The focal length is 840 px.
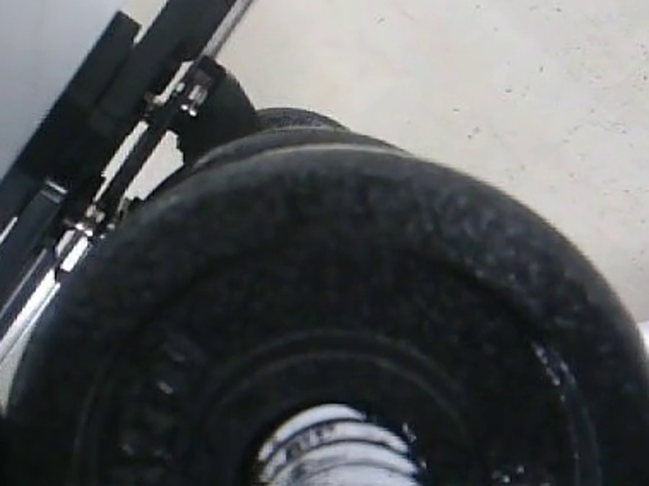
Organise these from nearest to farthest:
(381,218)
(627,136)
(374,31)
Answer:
1. (381,218)
2. (627,136)
3. (374,31)

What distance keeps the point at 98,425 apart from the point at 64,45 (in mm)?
77

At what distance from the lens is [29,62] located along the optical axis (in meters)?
0.145

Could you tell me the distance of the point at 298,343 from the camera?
0.094m

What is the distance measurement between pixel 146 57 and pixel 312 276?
13.6cm

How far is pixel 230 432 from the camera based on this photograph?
0.095 m

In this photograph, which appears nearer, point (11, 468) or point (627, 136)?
point (11, 468)

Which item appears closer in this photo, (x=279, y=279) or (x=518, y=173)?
(x=279, y=279)

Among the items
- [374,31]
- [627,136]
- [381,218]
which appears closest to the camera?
[381,218]

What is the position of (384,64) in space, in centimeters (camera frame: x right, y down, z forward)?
(3.1, -9.4, 44.0)

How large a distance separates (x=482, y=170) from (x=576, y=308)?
30.0 cm

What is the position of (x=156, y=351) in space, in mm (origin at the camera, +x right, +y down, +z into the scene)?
(-19, 12, 95)

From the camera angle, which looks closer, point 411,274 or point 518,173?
point 411,274

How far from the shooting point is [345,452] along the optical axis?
89 millimetres

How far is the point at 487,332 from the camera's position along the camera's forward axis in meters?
0.095

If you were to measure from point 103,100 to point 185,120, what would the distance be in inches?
0.88

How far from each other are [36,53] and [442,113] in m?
0.288

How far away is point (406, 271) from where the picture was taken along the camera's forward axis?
0.306 ft

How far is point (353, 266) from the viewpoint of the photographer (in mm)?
93

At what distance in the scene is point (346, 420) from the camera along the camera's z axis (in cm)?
9.4

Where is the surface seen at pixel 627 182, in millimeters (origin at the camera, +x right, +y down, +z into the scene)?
(126, -25, 350)

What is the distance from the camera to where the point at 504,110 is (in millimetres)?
393

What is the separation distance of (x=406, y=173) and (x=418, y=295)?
1.4 centimetres
